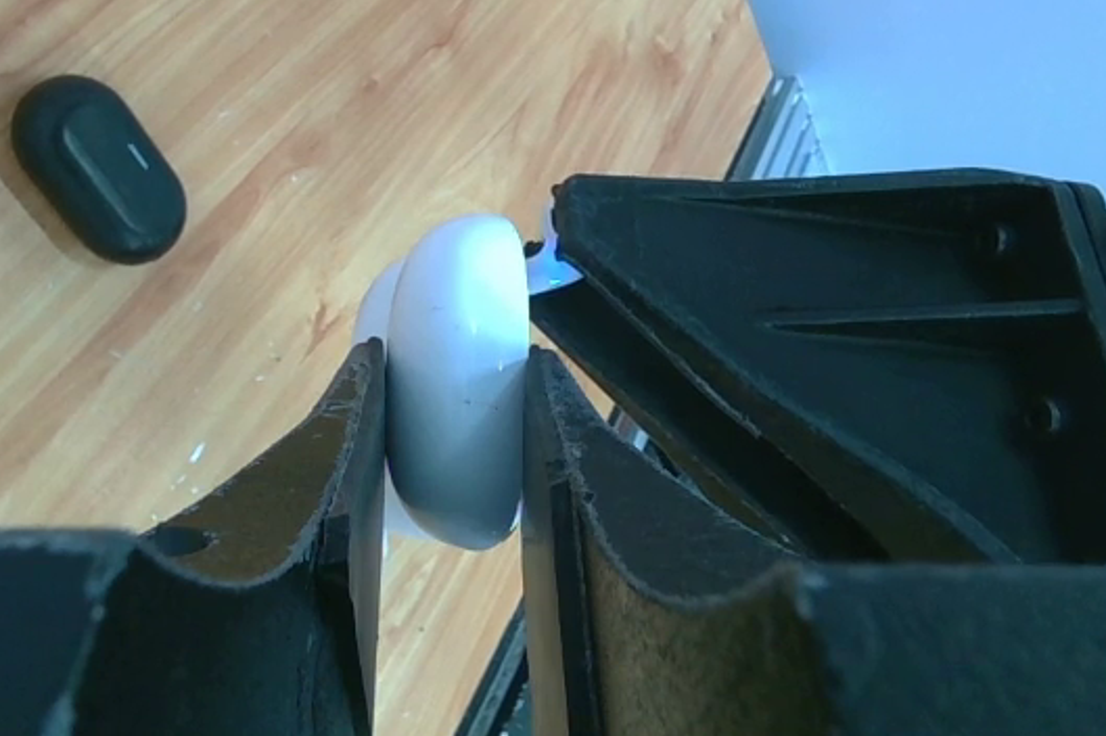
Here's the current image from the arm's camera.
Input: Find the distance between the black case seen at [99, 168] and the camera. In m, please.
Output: 0.286 m or so.
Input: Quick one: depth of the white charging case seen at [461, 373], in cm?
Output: Somewhere near 13.2 cm.
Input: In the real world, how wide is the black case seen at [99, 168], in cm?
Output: 3.7 cm
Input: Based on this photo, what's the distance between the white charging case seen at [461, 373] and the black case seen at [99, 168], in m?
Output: ~0.198 m
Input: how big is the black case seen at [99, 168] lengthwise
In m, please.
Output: Somewhere around 0.066 m.
